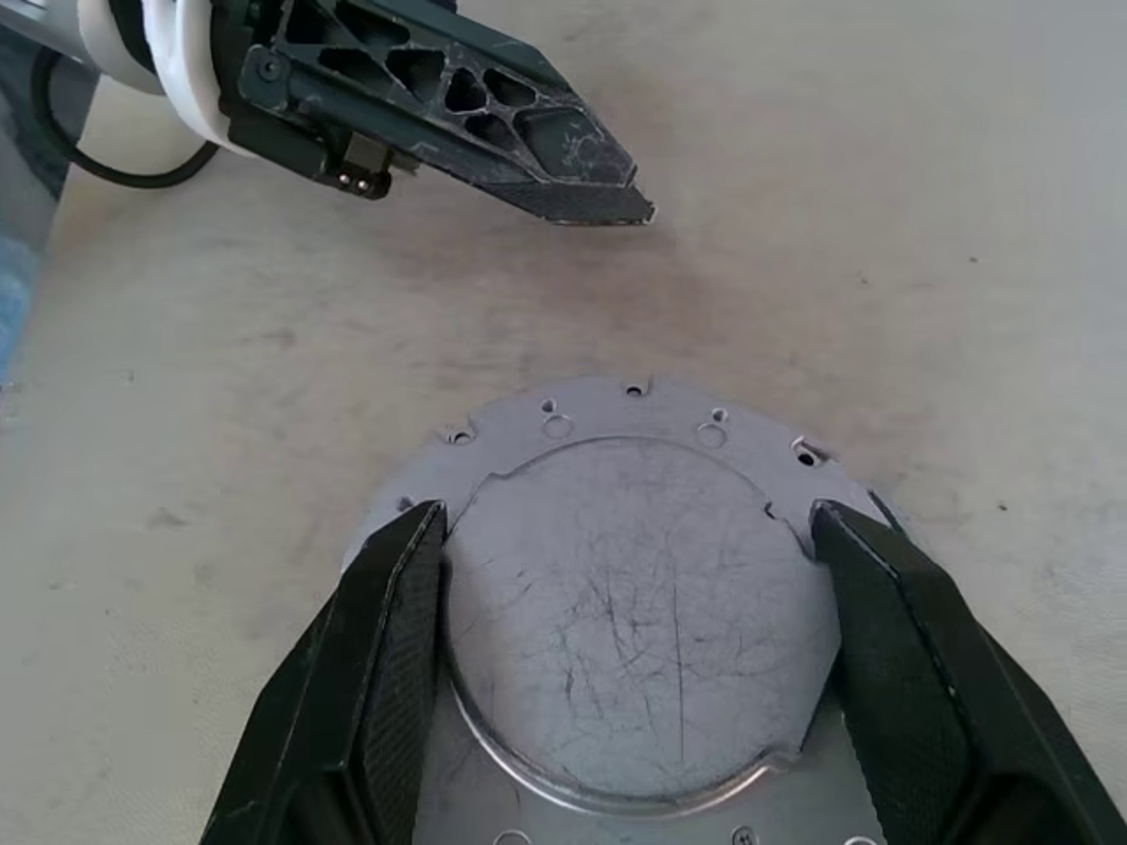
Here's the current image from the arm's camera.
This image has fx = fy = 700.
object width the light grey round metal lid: 6.9 cm
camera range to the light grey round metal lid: 9.5 cm
